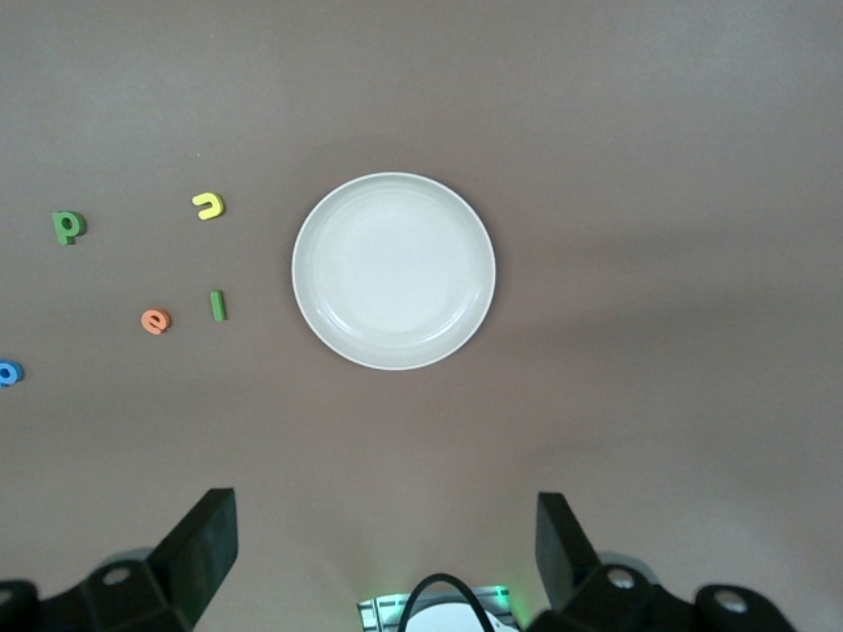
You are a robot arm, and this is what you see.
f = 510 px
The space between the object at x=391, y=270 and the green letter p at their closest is 8.2 in.
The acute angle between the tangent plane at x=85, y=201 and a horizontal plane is 0 degrees.
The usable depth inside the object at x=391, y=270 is 0.7 in.
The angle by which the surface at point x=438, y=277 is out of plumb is 88 degrees.
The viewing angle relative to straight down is 18 degrees.
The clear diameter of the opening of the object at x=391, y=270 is 7.3 in.
